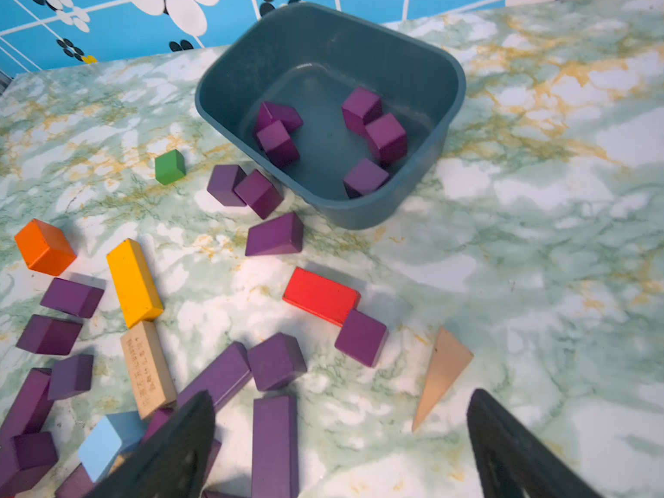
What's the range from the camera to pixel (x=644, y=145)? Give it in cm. Pixel (x=644, y=145) sits about 24.0 centimetres away.
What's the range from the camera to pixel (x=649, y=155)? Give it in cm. Pixel (x=649, y=155) sits about 23.7 centimetres away.
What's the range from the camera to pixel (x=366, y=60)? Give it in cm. Pixel (x=366, y=60) sits about 29.3 centimetres away.
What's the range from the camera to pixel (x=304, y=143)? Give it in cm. Pixel (x=304, y=143) sits about 31.5 centimetres away.
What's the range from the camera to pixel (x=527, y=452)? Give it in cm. Pixel (x=527, y=452) sits about 6.8 centimetres away.
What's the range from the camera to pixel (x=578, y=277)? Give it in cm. Pixel (x=578, y=277) sits about 21.6 centimetres away.
